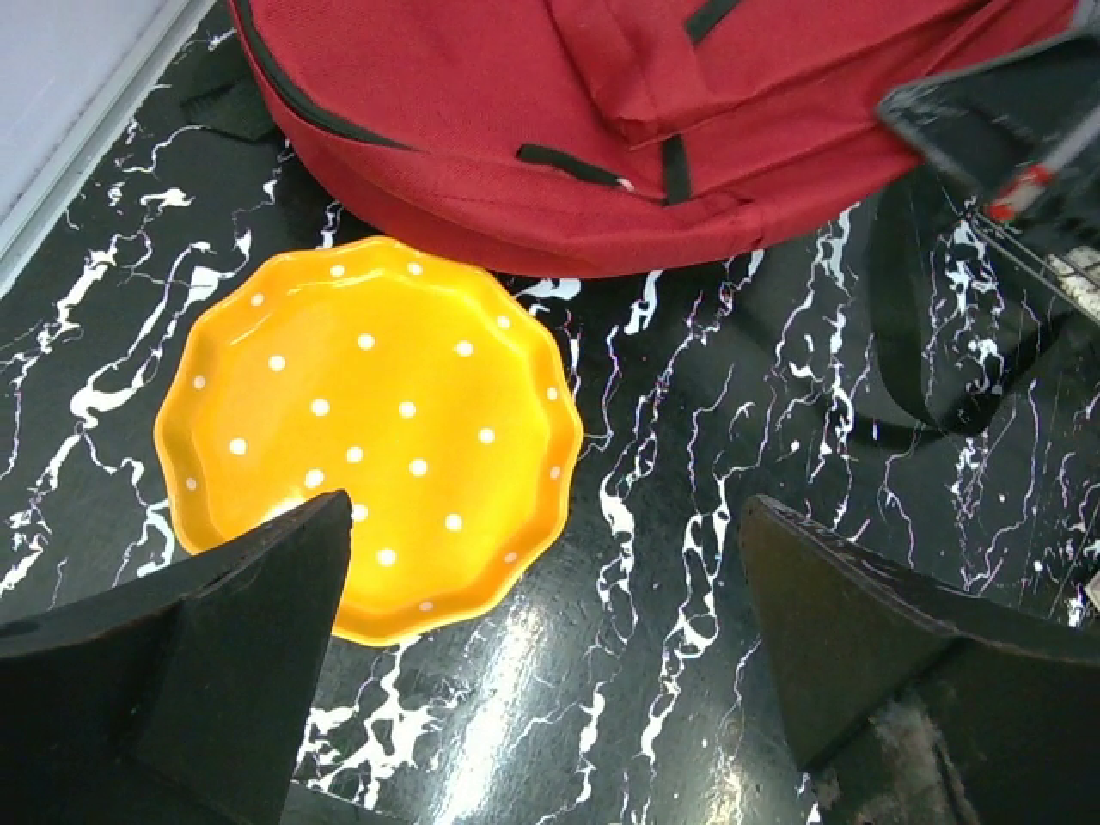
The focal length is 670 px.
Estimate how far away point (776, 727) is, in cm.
36.4
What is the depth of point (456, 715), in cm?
32.6
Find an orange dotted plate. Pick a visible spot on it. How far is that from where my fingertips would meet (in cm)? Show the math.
Where the fingertips would meet: pixel (543, 505), depth ≈ 14.9 cm
Orange dotted plate: pixel (370, 430), depth ≈ 33.2 cm
Ahead = object depth − fingertip depth = 33.2 − 14.9 = 18.3 cm
Right of the fingertips ≈ -8.8 cm
Down from the fingertips ≈ -1.3 cm
Straight-line distance = √(ahead² + right² + down²) = √(18.3² + (-8.8)² + (-1.3)²) = 20.3 cm
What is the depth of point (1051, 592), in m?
0.428
